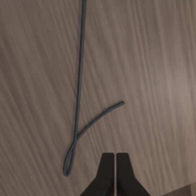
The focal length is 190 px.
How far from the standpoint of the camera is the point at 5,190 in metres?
0.39

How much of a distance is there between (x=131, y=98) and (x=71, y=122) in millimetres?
132

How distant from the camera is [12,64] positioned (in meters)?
0.33

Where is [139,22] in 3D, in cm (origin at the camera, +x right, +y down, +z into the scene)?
(7.7, -13.8, 34.4)

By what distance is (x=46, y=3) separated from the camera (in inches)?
12.31

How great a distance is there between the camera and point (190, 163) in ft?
1.50

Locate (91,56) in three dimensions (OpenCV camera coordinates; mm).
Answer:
(-11, -76, 347)

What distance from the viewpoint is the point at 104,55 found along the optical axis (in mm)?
350

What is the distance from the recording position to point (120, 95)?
1.233ft

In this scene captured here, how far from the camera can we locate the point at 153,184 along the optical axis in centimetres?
45.6

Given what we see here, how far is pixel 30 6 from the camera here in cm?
31.1

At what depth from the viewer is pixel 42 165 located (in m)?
0.39

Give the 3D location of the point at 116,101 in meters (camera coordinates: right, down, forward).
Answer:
(0.038, 0.008, 0.379)

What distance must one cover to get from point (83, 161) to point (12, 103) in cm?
18.4
